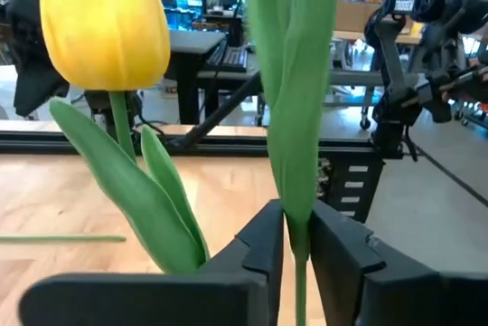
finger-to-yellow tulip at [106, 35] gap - 0.08 m
